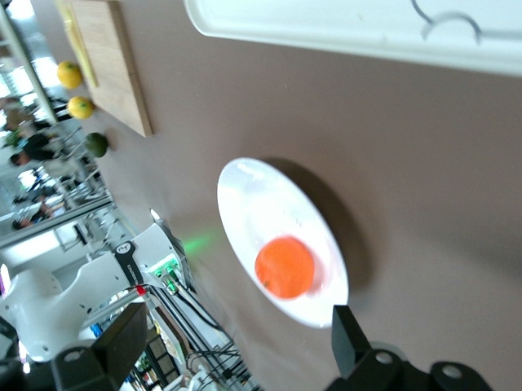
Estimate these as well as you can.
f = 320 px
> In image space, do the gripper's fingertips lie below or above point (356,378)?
Above.
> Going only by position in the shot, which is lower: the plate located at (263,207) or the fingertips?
The fingertips.
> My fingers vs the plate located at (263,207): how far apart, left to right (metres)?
0.014 metres to the right.
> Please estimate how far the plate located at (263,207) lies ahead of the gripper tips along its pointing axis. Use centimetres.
24.6 centimetres.
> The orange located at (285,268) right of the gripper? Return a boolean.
True
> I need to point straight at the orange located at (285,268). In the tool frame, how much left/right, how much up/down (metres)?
0.038 metres to the right and 0.043 metres down.
